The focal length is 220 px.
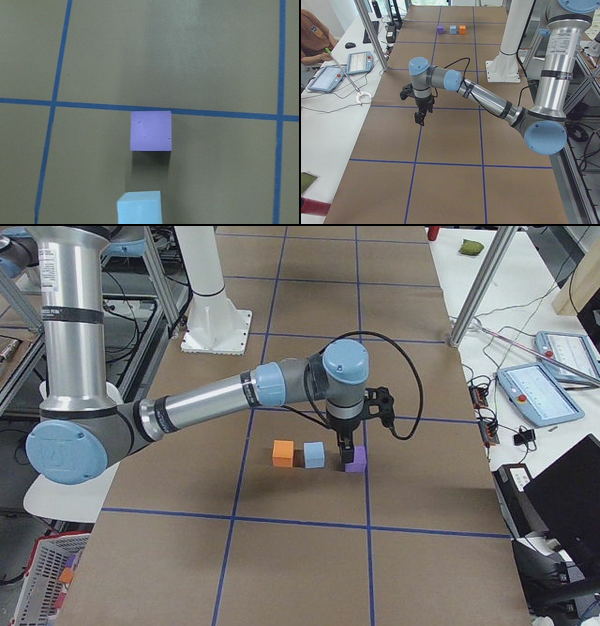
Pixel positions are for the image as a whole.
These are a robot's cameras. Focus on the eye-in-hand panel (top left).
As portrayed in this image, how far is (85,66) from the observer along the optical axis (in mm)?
434

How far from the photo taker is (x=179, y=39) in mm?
426

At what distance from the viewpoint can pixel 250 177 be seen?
1.286 feet

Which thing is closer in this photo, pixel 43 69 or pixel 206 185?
pixel 206 185

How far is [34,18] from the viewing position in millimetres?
453

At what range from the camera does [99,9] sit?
44.5 centimetres

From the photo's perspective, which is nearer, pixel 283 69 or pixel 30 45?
pixel 283 69

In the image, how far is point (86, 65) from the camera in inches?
17.09

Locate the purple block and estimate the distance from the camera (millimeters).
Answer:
[150,129], 345 millimeters

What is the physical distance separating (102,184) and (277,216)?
12.23 inches

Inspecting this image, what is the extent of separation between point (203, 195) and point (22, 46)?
450 millimetres

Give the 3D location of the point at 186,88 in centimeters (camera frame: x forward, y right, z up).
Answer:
(41.6, 6.9, 4.3)

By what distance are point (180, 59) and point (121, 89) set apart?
12.6 cm

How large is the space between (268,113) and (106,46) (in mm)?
324

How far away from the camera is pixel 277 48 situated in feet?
1.345

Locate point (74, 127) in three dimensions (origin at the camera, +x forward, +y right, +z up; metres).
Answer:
(0.423, -0.142, -0.030)

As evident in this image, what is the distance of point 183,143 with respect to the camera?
0.406 meters
